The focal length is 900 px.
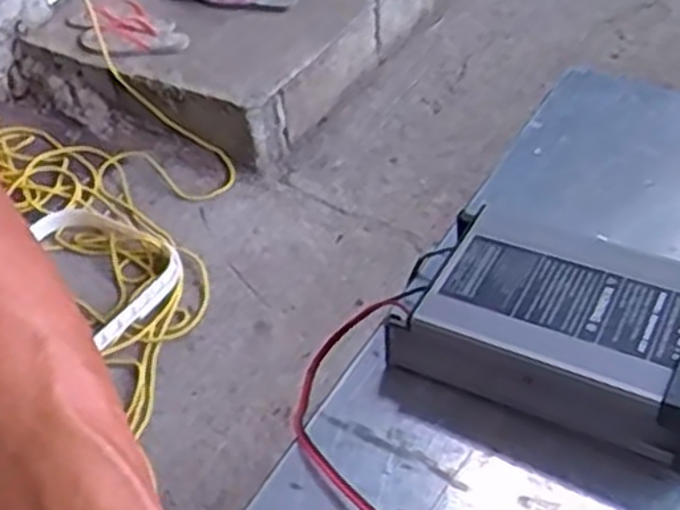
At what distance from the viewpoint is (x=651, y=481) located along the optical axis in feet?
1.55

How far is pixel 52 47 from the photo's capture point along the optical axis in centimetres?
198.0

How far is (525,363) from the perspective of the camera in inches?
18.53

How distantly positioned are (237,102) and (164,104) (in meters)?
0.20

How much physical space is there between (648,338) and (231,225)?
4.463 feet

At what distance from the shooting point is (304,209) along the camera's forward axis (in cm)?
181.0

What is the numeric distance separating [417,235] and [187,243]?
438 millimetres

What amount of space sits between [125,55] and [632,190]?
4.923ft

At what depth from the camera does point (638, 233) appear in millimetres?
617

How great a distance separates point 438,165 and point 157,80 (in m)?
0.61

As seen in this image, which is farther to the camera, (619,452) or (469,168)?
(469,168)

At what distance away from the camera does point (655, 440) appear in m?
0.46

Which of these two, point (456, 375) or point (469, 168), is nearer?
point (456, 375)

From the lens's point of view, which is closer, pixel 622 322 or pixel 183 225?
pixel 622 322

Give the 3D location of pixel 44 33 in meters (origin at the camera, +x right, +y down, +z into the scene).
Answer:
(-0.645, -0.482, 1.984)

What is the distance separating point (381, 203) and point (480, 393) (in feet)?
4.32

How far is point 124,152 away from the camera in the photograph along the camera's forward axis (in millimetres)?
1932

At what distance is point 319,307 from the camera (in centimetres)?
161.1

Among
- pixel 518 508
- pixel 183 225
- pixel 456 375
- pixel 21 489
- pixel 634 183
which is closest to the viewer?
pixel 21 489

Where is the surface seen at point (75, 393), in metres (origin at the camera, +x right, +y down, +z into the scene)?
(-0.090, 0.047, 0.308)

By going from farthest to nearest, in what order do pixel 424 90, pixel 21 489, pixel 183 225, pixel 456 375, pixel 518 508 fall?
1. pixel 424 90
2. pixel 183 225
3. pixel 456 375
4. pixel 518 508
5. pixel 21 489

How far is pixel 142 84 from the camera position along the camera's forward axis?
6.275 ft

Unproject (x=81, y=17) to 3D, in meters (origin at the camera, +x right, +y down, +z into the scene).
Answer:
(-0.566, -0.520, 1.993)
